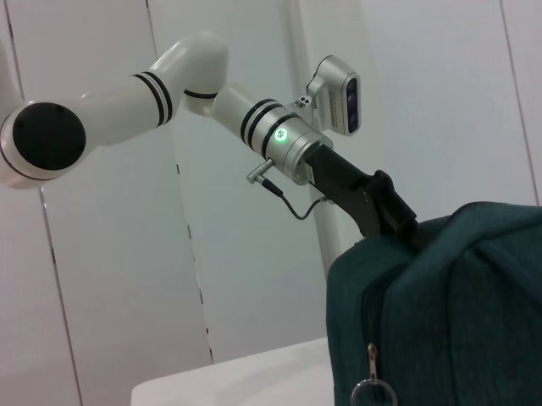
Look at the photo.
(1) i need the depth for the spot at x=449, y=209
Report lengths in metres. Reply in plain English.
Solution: The depth is 0.81 m.
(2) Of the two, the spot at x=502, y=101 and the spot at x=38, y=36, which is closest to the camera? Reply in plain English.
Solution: Pretty sure it's the spot at x=502, y=101.
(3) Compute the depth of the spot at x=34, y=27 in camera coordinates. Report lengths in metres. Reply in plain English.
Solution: Depth: 1.35 m.
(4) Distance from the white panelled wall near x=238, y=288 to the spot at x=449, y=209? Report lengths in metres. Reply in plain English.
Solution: Estimated: 0.64 m.
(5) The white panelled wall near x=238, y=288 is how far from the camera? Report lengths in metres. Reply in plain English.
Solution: 1.30 m.
